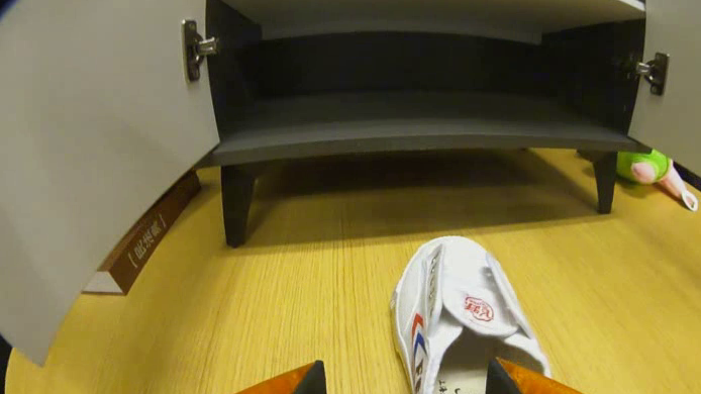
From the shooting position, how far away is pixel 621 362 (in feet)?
0.48

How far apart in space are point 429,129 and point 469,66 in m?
0.27

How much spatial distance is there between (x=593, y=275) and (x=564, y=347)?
0.10 meters

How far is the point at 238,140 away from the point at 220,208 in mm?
163

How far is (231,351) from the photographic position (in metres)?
0.21

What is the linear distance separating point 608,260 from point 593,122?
198mm

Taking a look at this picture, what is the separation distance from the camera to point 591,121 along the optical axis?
12.33 inches

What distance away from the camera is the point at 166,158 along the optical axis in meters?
0.19

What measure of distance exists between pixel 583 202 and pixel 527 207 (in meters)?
0.09

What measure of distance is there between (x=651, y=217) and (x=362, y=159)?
449mm

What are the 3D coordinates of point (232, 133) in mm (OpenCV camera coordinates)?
(-121, -73, 307)

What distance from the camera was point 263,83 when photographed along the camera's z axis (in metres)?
0.47

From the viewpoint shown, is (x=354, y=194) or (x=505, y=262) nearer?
(x=505, y=262)

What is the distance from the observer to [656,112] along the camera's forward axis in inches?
8.31

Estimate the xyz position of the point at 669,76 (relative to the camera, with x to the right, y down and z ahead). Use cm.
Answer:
(30.0, -15.7, 17.9)

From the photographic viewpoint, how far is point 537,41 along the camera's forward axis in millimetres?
414

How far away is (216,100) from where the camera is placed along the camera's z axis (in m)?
0.26

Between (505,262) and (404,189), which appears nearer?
(505,262)

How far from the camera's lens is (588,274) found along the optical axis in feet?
0.78

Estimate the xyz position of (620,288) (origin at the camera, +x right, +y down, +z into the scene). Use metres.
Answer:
(0.250, 0.093, 0.212)

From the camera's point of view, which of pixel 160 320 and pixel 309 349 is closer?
pixel 309 349
